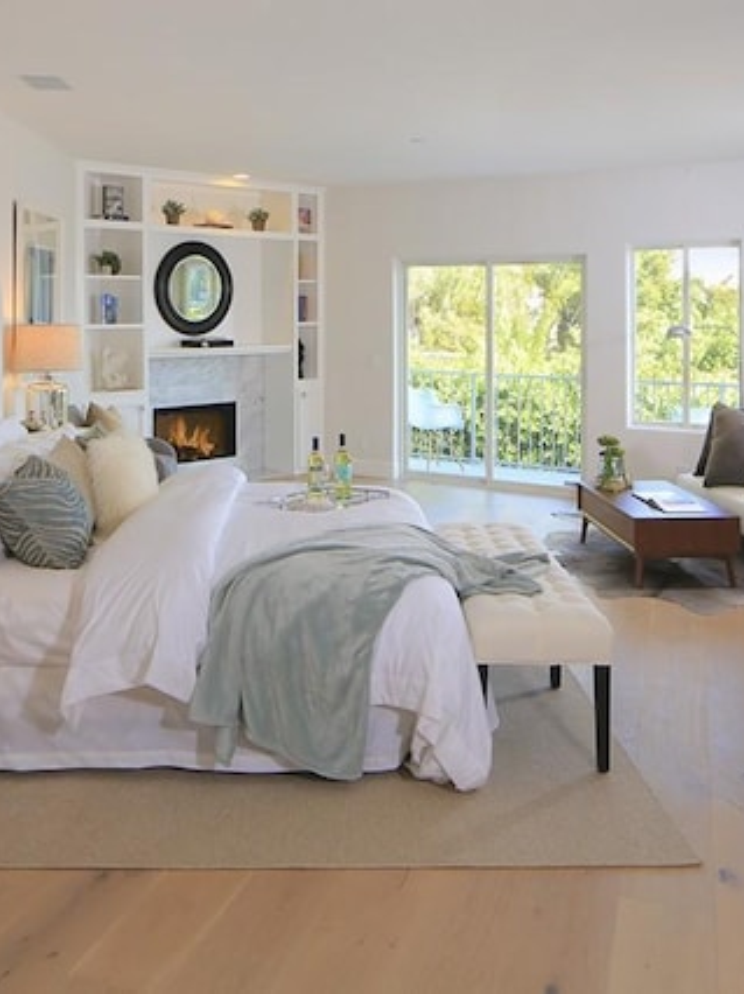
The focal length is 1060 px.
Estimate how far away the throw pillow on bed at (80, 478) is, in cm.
424.6
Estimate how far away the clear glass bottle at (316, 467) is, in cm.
469.1
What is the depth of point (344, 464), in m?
4.738
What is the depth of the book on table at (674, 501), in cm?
614.1
